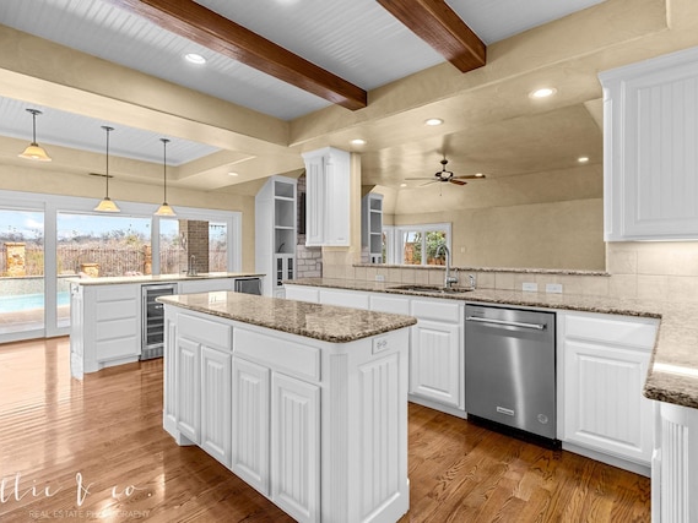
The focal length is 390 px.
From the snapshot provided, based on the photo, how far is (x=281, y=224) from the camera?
7.41m

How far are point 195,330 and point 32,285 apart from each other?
501 cm

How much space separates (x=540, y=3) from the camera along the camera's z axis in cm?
218

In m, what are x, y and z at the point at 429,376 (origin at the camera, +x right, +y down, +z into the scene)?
(0.63, 0.89, 2.97)

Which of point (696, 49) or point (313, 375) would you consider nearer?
point (313, 375)

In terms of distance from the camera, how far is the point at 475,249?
29.1 feet

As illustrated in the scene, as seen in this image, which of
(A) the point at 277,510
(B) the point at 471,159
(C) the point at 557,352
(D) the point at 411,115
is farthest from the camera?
(B) the point at 471,159

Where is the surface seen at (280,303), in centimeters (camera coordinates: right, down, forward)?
(-42, 26, 243)

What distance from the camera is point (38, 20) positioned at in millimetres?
2453

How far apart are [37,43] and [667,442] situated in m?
3.79

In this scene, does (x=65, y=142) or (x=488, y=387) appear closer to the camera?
(x=488, y=387)

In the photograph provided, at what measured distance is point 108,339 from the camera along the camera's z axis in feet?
14.0

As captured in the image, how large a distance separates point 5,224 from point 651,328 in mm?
7295

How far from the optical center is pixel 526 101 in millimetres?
2877

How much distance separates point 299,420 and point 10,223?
19.9ft

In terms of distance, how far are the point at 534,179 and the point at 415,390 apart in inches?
219

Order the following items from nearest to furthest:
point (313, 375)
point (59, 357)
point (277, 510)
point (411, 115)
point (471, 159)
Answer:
1. point (313, 375)
2. point (277, 510)
3. point (411, 115)
4. point (59, 357)
5. point (471, 159)

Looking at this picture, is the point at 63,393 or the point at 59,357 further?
the point at 59,357

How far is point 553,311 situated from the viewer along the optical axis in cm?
234

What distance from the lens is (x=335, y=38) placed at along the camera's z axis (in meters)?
2.61

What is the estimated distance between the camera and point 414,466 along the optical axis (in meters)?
2.25

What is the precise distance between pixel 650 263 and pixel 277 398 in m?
2.48

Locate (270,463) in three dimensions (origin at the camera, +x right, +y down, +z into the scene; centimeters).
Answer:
(-36, 94, 183)
